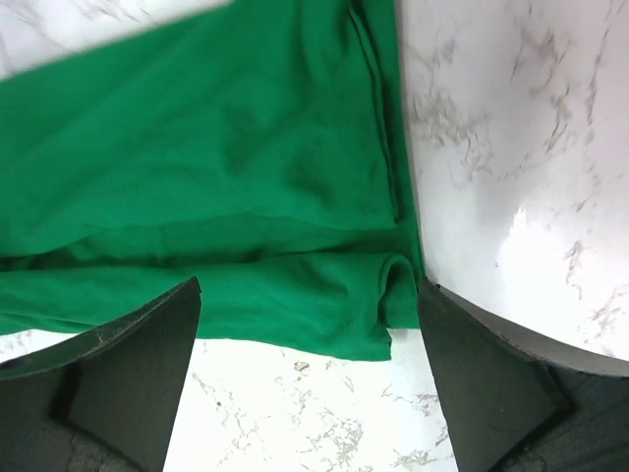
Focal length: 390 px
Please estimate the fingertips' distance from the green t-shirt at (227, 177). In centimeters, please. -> around 8.4 cm
